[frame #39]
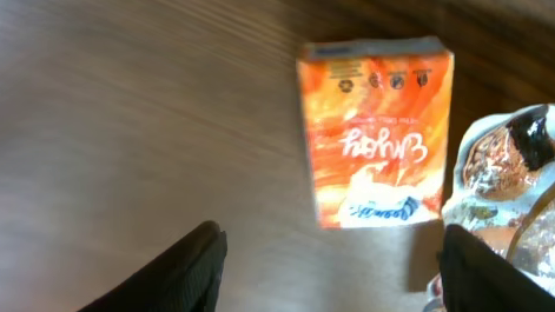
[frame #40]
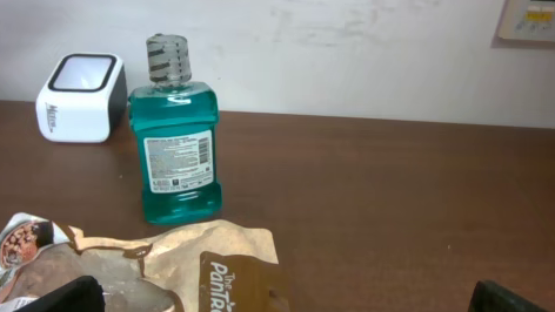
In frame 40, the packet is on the left.
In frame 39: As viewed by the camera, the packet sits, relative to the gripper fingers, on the right.
